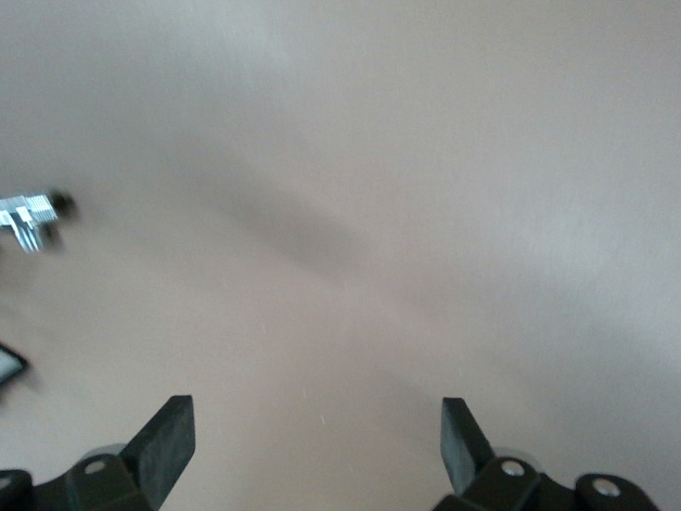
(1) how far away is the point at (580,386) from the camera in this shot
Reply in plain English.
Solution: In this image, the depth of the point at (580,386) is roughly 11.5 inches.
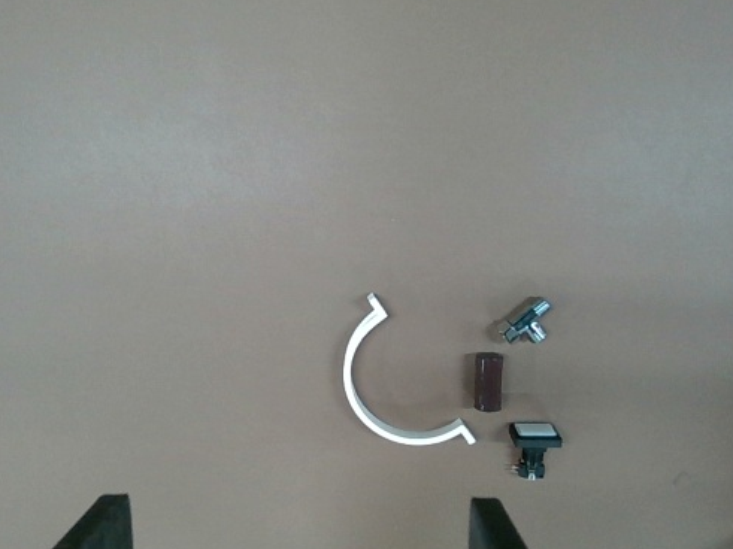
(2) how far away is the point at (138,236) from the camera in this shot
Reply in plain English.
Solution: In this image, the depth of the point at (138,236) is roughly 25.0 inches.
